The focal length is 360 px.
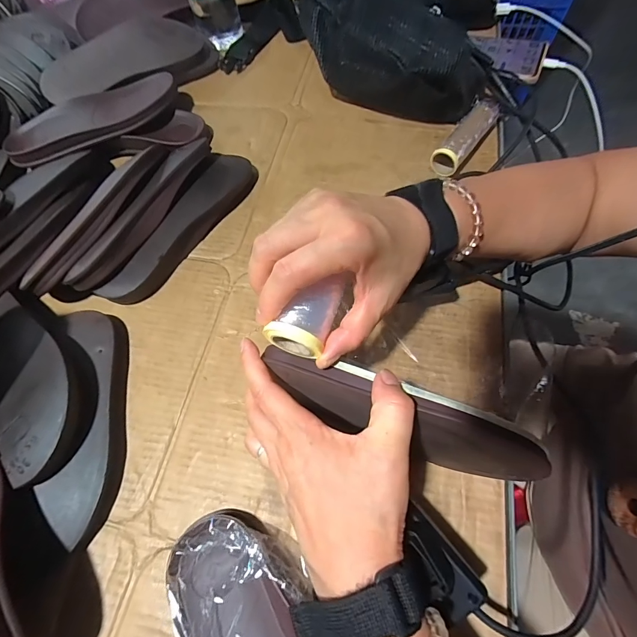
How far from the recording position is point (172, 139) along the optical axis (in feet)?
1.42

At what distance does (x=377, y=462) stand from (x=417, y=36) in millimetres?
444

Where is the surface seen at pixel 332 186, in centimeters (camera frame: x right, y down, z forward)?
(1.6, -14.9, 41.0)

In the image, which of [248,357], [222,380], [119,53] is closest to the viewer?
[248,357]

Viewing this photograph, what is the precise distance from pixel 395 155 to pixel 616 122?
5.778 feet

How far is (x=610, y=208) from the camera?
31.8 cm

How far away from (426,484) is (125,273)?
319 mm

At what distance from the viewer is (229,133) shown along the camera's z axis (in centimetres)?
45.8

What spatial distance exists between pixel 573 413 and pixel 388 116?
39.8 centimetres

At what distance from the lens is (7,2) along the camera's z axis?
1.734 ft

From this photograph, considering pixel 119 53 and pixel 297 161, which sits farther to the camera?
pixel 119 53

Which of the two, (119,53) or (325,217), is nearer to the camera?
(325,217)

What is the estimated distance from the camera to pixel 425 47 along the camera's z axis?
39.8cm

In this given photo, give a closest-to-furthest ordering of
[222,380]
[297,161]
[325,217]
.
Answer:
[325,217] < [222,380] < [297,161]

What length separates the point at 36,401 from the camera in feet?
0.88

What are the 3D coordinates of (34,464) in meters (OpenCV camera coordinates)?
(-0.198, 0.102, 0.252)

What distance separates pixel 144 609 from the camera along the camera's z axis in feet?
0.81

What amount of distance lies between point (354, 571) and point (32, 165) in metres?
0.52

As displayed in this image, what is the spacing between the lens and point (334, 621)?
0.18 m

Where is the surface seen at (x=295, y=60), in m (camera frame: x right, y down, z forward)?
(-0.033, -0.362, 0.509)

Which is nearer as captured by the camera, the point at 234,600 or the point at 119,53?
the point at 234,600

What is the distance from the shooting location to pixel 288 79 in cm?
49.2

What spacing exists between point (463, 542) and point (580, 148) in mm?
1792
